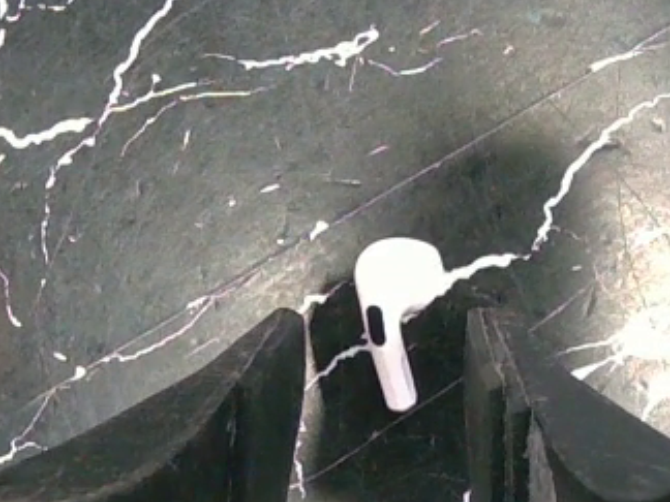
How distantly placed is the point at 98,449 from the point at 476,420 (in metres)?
0.066

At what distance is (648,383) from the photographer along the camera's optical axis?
149 millimetres

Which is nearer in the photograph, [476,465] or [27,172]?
[476,465]

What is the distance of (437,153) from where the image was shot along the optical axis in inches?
6.10

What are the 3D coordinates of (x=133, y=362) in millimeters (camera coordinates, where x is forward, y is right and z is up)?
(173, -41, -23)

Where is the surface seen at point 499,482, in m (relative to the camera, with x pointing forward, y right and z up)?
(0.100, 0.021, -0.029)

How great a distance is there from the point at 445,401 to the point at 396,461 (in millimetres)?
16

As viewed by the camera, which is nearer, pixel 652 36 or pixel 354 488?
pixel 652 36

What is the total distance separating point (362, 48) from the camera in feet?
0.514

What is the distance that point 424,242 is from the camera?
15.7 centimetres

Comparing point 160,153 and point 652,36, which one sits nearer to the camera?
point 652,36

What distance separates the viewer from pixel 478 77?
0.499 feet

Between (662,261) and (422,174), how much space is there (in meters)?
0.048

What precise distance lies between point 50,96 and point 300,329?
2.87 inches

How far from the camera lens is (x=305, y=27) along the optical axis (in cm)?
15.9

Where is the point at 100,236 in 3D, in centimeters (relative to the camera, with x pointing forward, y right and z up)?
(17.2, -4.7, 0.3)

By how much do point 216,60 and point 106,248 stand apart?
0.045 m

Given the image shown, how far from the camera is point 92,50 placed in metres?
0.169

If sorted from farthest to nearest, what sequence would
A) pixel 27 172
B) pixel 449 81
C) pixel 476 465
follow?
pixel 27 172, pixel 449 81, pixel 476 465

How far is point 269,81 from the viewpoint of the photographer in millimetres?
162

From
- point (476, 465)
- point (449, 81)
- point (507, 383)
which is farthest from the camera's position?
point (449, 81)

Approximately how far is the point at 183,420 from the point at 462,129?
0.085m

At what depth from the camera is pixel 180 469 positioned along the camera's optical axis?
0.077 m
